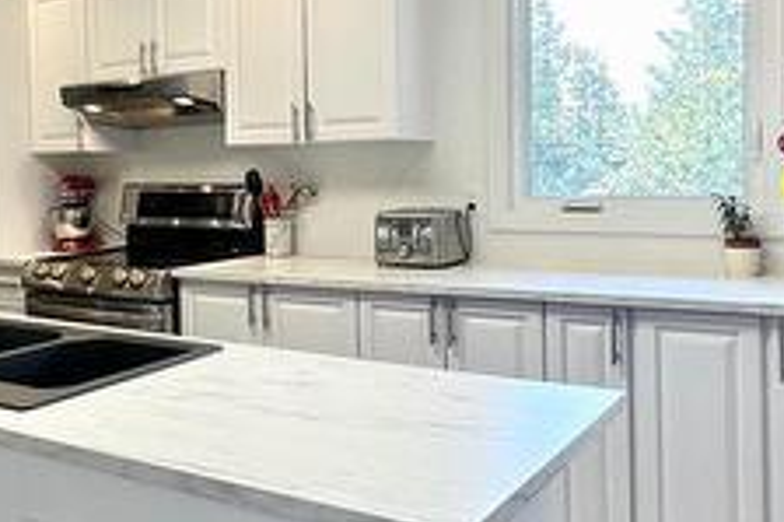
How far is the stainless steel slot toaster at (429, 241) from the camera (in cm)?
328.3
